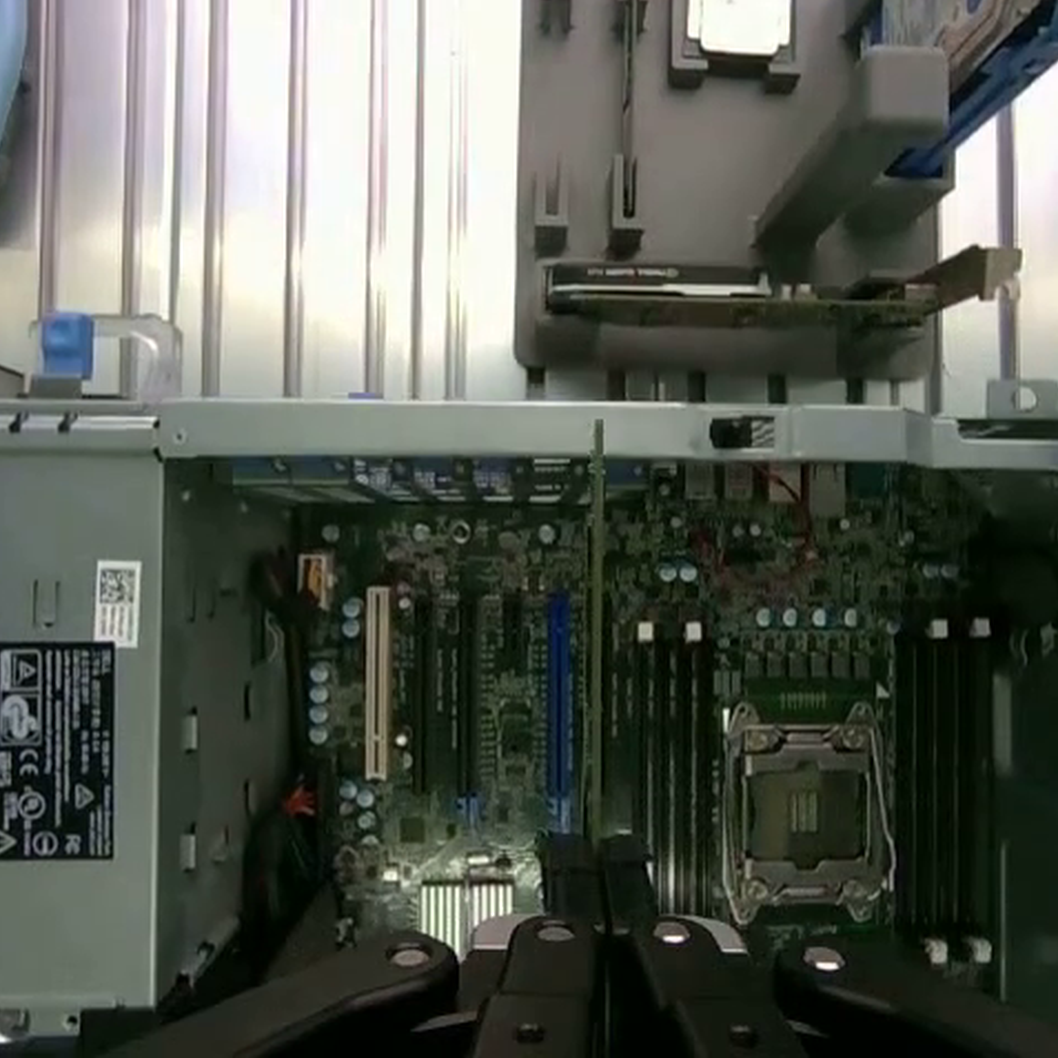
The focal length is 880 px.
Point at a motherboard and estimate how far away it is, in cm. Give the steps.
Pixel: (717, 659)
Edges: (305, 702), (980, 707)
Size in pixels = sqrt((980 - 305)**2 + (707 - 702)**2) = 675 px
Actual size ~ 31.5 cm
Depth = focal length * actual size / size in pixels = 880 * 31.5 / 675 = 41.1 cm
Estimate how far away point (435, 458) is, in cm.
26.2
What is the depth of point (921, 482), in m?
0.40
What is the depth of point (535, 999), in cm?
9.1
